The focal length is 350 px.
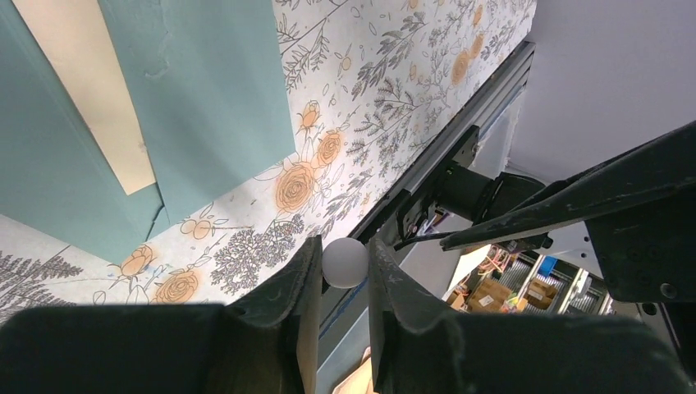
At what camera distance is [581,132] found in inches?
25.84

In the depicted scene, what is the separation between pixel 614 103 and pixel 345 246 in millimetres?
662

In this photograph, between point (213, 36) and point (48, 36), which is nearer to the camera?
point (48, 36)

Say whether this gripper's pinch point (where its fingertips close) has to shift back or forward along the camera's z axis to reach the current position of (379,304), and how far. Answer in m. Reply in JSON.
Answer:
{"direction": "back", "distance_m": 0.070}

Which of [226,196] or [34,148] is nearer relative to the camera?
[34,148]

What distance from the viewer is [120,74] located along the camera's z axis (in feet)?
0.48

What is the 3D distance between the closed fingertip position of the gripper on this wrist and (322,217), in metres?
0.17

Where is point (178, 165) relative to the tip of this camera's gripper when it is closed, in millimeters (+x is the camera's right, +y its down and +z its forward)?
(-88, -37, 35)

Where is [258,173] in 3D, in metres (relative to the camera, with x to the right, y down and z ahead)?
(-0.060, -0.018, 0.233)

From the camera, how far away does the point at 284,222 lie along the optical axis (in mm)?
276

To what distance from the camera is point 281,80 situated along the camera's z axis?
0.702 feet

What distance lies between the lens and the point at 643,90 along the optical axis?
545 millimetres

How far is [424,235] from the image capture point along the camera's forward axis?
51.8cm

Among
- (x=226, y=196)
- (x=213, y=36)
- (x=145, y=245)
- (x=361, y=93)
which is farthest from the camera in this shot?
(x=361, y=93)

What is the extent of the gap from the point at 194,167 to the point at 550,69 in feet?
2.10

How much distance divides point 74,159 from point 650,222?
239 mm

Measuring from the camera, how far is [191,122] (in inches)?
7.08

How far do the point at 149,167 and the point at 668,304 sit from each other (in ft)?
0.79

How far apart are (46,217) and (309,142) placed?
0.517 ft

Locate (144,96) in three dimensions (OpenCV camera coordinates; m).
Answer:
(-0.092, -0.047, 0.157)

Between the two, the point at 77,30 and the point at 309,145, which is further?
the point at 309,145

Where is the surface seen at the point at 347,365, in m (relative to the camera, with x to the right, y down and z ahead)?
(-0.003, 0.224, 0.477)

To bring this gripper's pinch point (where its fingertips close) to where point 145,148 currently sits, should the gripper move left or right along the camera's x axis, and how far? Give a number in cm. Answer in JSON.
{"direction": "left", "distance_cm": 9.5}

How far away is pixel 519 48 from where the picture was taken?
0.58 meters

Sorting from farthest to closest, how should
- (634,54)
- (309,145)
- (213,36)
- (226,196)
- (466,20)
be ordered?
1. (634,54)
2. (466,20)
3. (309,145)
4. (226,196)
5. (213,36)

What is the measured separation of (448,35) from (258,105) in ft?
0.78

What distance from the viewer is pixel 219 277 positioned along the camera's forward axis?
9.65 inches
